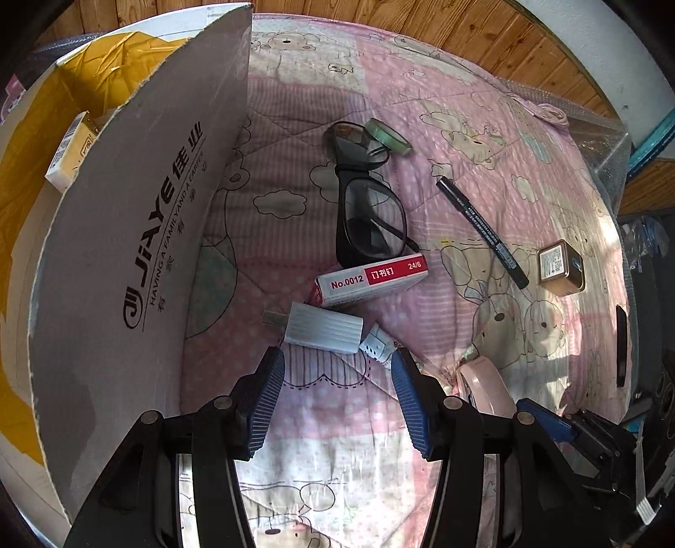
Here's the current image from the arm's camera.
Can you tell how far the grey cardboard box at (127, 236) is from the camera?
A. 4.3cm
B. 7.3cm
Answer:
B
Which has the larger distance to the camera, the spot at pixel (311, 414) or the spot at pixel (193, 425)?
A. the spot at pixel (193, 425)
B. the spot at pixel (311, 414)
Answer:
B
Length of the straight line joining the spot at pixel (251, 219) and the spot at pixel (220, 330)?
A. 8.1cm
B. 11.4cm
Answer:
A
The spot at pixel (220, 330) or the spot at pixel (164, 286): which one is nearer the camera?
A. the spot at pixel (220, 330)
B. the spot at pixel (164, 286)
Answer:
B
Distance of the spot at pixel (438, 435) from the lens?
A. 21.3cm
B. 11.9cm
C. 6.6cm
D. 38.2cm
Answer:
C
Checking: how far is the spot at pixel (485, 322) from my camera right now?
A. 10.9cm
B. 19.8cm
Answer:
B
